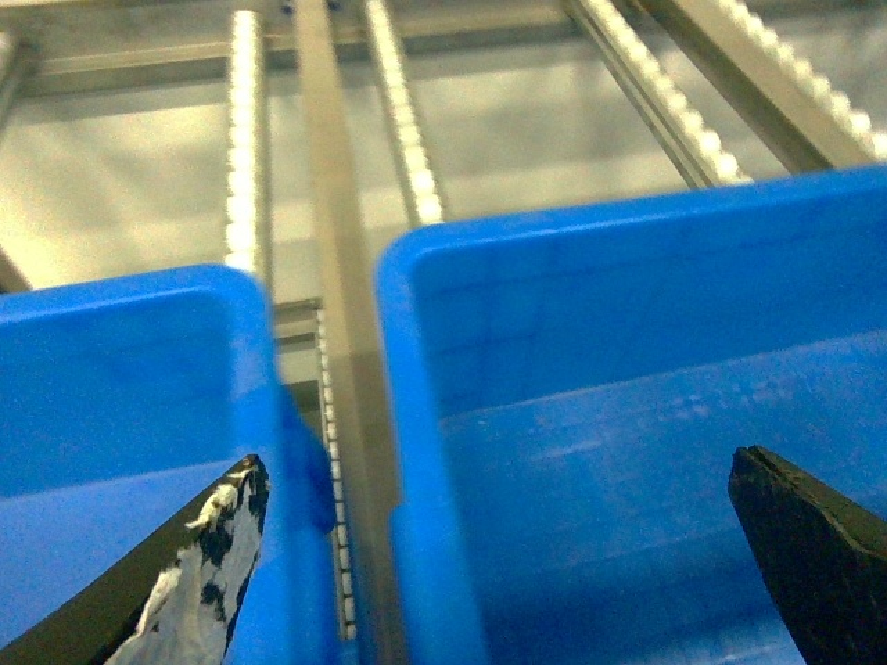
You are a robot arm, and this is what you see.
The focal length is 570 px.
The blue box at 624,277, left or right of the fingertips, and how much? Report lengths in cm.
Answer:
Something like 7.5 cm to the right.
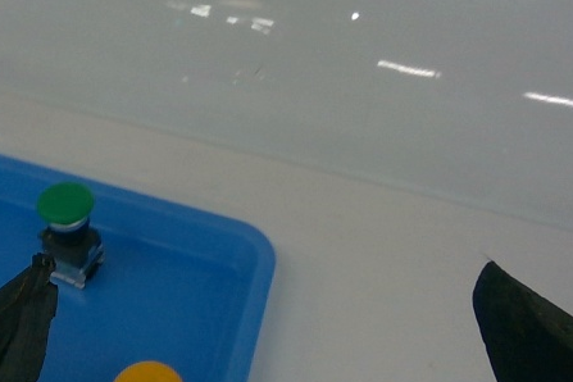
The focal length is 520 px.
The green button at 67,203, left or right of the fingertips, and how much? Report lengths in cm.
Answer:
Something like 11.2 cm to the left.
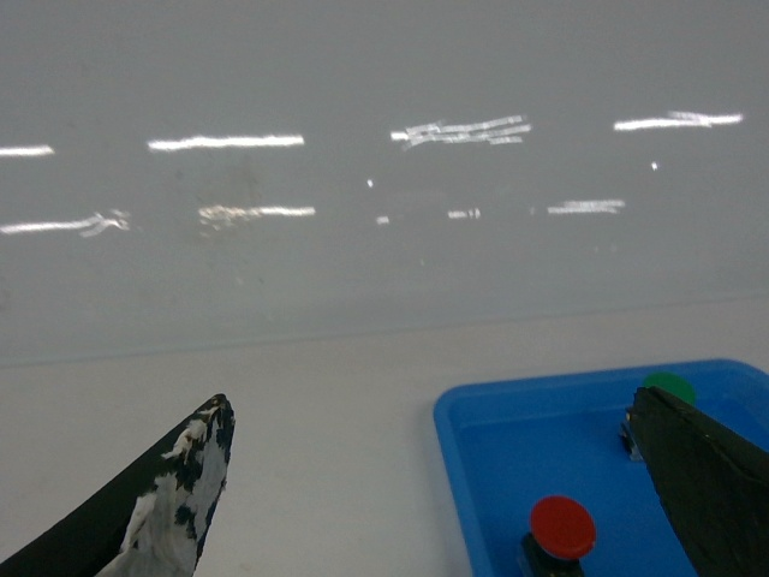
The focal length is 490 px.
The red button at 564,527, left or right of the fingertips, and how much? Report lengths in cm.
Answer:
Something like 9.0 cm to the right.
